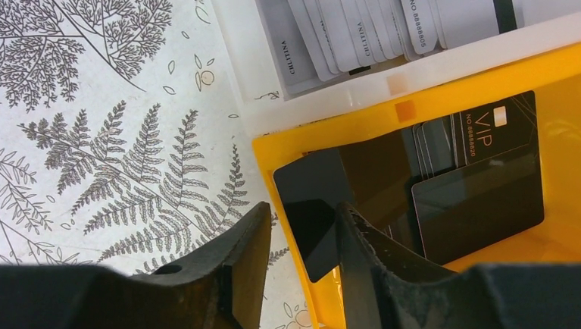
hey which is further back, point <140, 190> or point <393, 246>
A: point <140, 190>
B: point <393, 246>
A
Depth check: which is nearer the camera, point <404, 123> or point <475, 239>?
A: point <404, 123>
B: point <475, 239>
A
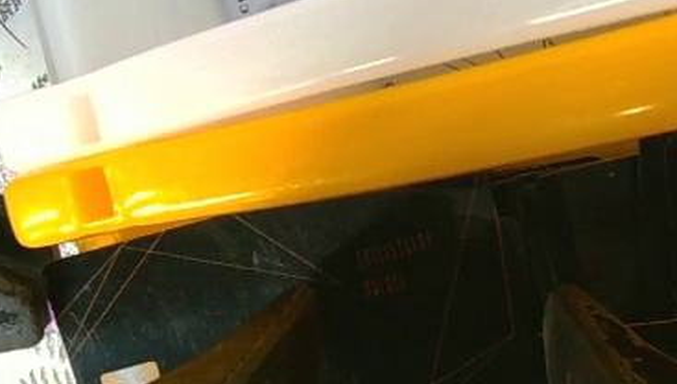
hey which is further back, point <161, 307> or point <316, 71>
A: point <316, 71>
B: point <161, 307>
B
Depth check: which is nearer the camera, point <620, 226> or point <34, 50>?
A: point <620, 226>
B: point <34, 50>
A
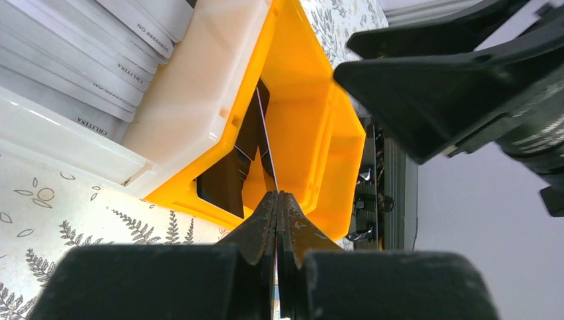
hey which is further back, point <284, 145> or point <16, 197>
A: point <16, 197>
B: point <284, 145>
B
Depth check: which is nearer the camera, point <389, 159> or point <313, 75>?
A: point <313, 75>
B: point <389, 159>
A
